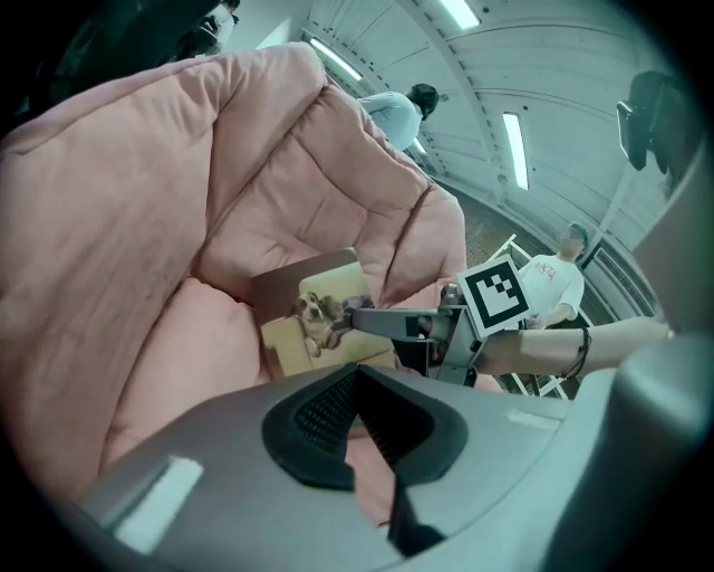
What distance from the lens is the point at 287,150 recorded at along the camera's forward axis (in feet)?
0.819

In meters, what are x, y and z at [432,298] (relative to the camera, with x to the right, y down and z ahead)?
(0.175, 0.032, 0.375)

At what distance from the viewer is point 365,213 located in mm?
385

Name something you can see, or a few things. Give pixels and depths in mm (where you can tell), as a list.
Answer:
- pink seat (146, 334)
- book (308, 317): 213 mm

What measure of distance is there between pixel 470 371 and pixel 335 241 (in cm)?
32.0

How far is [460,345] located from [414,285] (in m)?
0.273

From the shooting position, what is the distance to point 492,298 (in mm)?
136

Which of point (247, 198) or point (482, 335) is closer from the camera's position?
point (482, 335)

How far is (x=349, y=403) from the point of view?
0.314 ft

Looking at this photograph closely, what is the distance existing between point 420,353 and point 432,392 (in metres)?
0.132

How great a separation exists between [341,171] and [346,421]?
40.0 cm

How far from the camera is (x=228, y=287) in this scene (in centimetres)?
22.4

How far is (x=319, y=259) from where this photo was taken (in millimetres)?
232

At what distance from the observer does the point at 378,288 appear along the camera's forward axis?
1.307ft

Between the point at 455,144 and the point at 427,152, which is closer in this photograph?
the point at 455,144

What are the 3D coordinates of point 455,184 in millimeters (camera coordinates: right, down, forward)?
(2318, -2366, 3304)

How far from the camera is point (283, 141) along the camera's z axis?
24.3 centimetres

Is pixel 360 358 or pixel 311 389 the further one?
pixel 360 358
